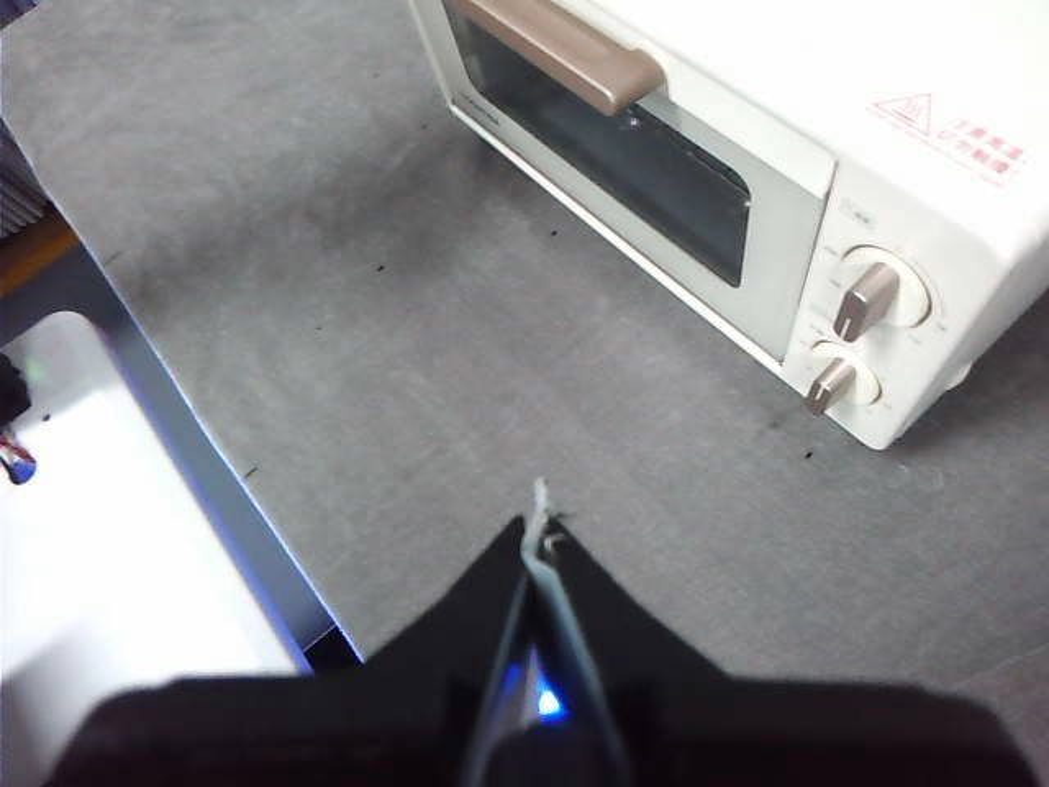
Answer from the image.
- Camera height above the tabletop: 0.405m.
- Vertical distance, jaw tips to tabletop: 0.274m.
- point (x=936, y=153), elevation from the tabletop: 0.205m.
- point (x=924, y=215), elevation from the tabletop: 0.197m.
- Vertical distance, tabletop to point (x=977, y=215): 0.204m.
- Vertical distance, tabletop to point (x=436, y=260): 0.000m.
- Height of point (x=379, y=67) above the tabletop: 0.000m.
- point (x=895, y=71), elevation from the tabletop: 0.205m.
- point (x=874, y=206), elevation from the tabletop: 0.188m.
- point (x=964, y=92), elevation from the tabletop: 0.205m.
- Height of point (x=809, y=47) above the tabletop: 0.205m.
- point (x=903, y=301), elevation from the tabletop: 0.156m.
